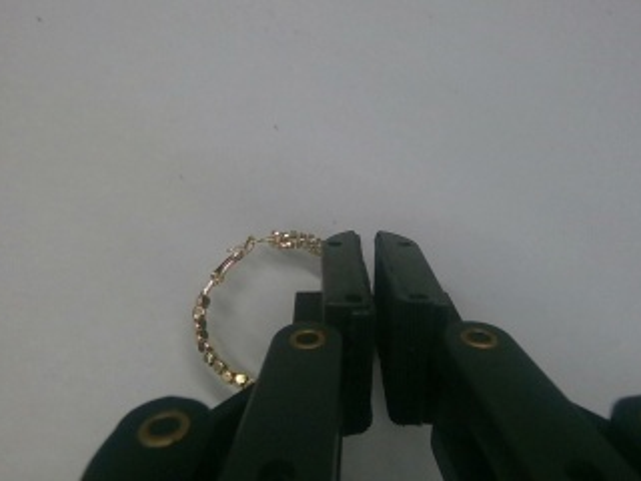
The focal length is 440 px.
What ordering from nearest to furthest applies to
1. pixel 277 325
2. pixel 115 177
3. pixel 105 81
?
pixel 277 325, pixel 115 177, pixel 105 81

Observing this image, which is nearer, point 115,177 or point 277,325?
point 277,325

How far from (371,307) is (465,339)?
16mm

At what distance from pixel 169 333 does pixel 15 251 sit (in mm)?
51

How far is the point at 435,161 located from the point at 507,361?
0.093 meters

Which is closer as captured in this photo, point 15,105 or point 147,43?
point 15,105

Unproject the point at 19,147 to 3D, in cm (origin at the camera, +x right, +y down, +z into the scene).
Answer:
(-9.6, -3.0, 13.7)

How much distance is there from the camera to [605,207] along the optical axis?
13.8cm

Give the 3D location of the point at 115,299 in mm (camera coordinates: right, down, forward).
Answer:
(-53, 15, 112)

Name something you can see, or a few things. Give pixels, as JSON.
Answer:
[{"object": "gold beaded hoop", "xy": [213, 319]}]

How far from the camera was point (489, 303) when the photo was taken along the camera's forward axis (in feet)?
0.388

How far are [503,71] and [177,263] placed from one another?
0.142 metres

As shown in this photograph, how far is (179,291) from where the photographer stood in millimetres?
115

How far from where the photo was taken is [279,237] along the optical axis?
0.387ft

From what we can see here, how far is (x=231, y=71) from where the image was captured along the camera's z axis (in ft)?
0.529

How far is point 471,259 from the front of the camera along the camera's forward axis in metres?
0.125

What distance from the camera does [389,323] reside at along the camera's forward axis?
0.251ft

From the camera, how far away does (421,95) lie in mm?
160
